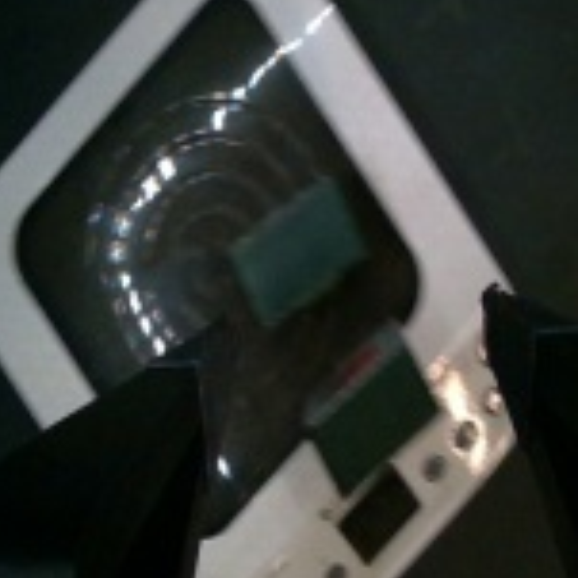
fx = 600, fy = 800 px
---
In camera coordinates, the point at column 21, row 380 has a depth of 24.4 cm.
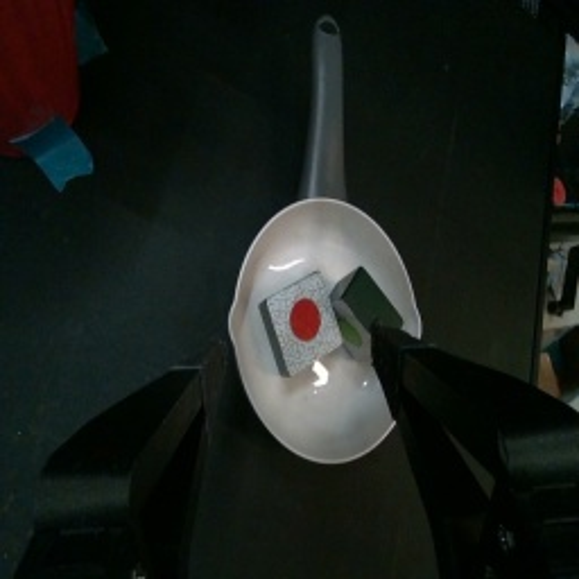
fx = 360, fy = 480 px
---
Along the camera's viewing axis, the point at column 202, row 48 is 34.4 cm out.
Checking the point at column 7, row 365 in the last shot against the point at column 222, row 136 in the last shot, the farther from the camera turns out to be the point at column 222, row 136 in the last shot.
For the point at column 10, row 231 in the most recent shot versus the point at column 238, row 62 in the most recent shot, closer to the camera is the point at column 10, row 231 in the most recent shot.
